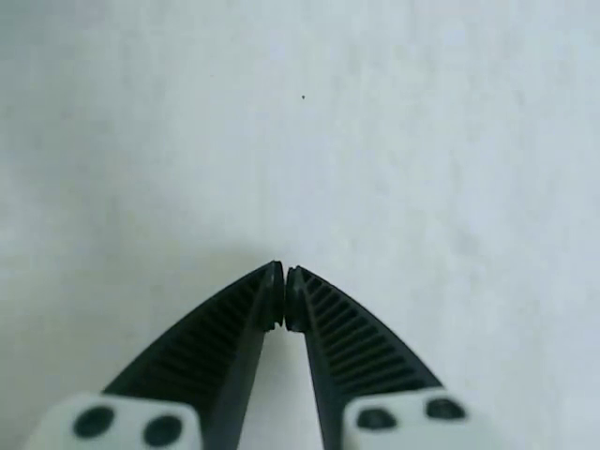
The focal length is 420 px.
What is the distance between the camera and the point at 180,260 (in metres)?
0.149

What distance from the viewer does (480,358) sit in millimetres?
144

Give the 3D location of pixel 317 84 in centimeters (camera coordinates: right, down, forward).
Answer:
(0.3, -5.2, 15.6)

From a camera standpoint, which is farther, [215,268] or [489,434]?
[215,268]

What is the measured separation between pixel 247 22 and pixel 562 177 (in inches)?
5.03

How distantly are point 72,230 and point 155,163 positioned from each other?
0.121 ft

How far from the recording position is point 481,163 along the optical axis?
0.151m

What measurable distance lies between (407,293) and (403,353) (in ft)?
0.172

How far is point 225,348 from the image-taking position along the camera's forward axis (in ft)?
0.323

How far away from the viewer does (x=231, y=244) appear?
14.9cm

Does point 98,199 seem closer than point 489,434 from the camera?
No

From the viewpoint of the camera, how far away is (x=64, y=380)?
0.142m

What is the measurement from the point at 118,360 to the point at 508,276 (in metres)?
0.137

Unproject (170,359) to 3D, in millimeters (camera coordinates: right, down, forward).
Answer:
(-31, 30, 94)

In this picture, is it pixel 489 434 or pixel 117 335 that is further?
pixel 117 335

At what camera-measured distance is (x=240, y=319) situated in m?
0.109

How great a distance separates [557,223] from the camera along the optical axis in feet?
0.489

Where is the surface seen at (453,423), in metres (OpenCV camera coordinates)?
(0.026, 0.035, 0.076)

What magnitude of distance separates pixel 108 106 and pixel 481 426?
0.154 m

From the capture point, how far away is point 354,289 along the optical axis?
147mm

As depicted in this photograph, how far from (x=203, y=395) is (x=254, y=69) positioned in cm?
11.7
